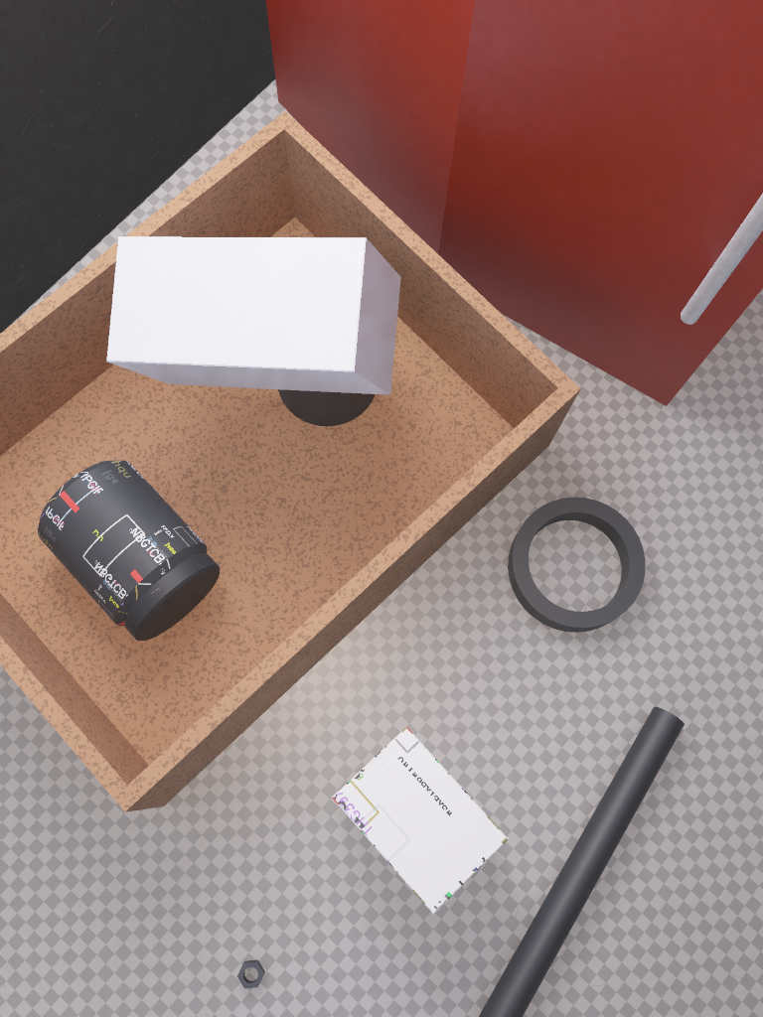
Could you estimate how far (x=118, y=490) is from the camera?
2.248 ft

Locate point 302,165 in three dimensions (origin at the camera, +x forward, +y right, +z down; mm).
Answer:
(740, -59, -258)

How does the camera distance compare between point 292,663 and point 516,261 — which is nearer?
point 292,663

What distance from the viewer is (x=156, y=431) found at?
0.779 metres

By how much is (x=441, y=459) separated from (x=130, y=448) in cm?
24.5

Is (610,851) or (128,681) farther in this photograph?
(128,681)

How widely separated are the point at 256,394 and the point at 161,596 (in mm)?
202

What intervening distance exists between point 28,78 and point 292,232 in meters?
0.370

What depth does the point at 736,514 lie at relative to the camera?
773 millimetres

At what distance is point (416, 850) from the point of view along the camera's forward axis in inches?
24.25

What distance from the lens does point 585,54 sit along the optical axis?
518 mm

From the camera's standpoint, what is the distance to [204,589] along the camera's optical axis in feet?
2.353

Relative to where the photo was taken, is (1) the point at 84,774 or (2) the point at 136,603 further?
(1) the point at 84,774

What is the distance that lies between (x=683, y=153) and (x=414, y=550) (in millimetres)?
294

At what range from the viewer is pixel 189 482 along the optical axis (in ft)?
2.521

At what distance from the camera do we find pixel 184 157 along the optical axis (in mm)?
1287

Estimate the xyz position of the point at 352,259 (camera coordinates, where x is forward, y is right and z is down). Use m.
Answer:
(0.581, -0.017, -0.147)
